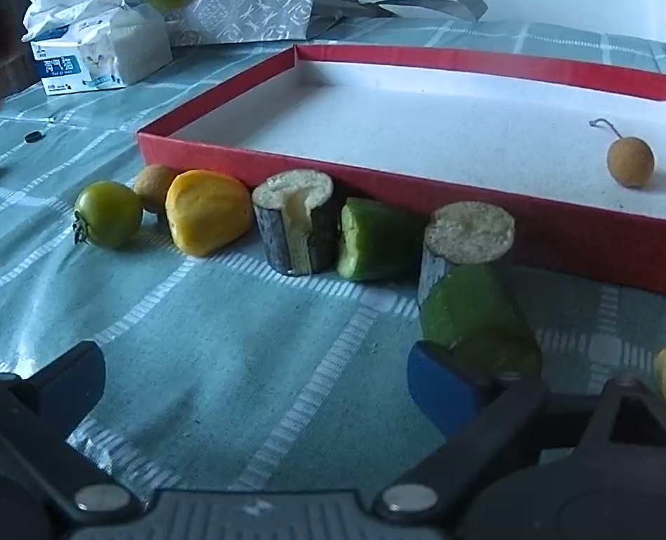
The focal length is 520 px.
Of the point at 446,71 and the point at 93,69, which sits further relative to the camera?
the point at 93,69

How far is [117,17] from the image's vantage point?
0.447 meters

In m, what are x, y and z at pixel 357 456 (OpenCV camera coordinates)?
(0.009, 0.056, 0.151)

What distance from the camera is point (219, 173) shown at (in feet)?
0.840

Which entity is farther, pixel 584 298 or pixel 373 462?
pixel 584 298

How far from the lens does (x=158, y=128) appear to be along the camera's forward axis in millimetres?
293

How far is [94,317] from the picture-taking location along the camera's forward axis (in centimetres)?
20.8

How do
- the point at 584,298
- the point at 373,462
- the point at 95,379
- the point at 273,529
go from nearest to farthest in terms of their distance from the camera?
the point at 273,529 → the point at 95,379 → the point at 373,462 → the point at 584,298

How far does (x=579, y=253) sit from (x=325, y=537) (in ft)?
0.561

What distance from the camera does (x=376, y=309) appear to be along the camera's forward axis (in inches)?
7.96

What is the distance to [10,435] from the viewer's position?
0.213 feet

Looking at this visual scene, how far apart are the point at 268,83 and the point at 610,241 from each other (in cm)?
28.4

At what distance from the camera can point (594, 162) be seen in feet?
0.873

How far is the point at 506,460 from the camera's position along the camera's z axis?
0.247 feet

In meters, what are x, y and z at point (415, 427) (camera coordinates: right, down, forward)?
(0.027, 0.049, 0.158)

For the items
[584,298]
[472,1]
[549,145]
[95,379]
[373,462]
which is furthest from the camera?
[472,1]

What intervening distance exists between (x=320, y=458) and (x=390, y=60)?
1.027 feet

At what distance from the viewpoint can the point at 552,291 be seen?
19.7 centimetres

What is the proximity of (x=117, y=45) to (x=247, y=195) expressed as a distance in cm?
32.4

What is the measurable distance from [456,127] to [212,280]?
0.608 ft

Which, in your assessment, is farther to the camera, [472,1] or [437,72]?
[472,1]

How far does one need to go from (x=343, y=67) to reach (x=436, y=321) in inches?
11.43

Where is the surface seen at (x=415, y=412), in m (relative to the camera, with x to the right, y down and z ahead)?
(0.027, 0.046, 0.162)
